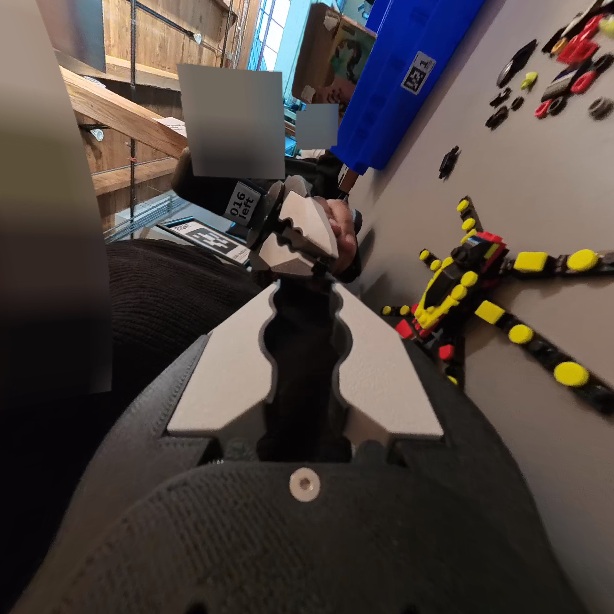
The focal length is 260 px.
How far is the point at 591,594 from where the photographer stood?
0.07m

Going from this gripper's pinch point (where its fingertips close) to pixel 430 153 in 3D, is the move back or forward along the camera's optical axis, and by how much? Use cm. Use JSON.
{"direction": "forward", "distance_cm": 14.2}

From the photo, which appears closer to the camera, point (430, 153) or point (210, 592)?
point (210, 592)

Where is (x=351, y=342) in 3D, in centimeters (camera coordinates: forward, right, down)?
(9.2, 1.6, 1.3)

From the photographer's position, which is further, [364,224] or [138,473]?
[364,224]

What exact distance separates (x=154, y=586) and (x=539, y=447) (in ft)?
0.40

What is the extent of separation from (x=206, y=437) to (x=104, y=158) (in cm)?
473.8

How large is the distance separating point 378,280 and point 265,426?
247 mm

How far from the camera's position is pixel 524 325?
0.11m

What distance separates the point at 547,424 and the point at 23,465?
27.1cm

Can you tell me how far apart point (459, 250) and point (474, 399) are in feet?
0.25

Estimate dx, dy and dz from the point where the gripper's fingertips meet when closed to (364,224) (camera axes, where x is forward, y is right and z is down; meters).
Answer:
(0.296, 0.100, -0.128)

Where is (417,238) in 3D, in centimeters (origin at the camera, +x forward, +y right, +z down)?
(24.5, 10.5, -6.5)

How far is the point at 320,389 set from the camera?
0.702 feet

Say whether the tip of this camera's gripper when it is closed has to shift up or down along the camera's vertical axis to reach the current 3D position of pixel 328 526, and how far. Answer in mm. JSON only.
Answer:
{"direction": "down", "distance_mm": 52}

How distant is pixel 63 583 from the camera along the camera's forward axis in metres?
0.04

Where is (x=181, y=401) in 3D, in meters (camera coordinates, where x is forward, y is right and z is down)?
(0.070, -0.034, 0.026)

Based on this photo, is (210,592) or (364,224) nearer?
(210,592)

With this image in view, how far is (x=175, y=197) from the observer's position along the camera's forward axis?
4.68 metres

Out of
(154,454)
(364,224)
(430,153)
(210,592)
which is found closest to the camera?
(210,592)

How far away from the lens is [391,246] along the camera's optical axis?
0.30m

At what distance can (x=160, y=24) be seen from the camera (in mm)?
3457

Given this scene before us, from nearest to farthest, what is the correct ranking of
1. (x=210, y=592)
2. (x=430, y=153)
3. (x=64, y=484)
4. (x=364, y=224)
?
(x=210, y=592), (x=64, y=484), (x=430, y=153), (x=364, y=224)

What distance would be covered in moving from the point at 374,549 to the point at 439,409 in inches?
1.50

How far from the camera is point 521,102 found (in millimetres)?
177

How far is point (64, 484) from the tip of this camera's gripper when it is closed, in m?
0.20

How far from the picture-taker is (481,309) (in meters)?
0.13
